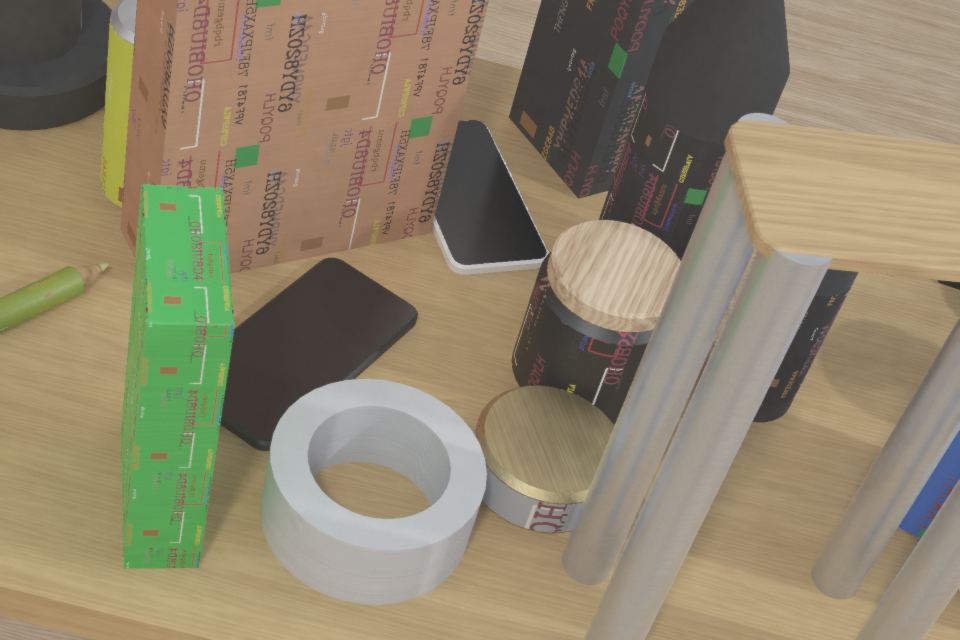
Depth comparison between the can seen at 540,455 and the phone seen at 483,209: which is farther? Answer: the phone
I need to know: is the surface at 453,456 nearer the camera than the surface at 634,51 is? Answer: yes
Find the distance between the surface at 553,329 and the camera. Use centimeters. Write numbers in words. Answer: ninety-four centimetres
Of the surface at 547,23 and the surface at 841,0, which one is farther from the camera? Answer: the surface at 841,0
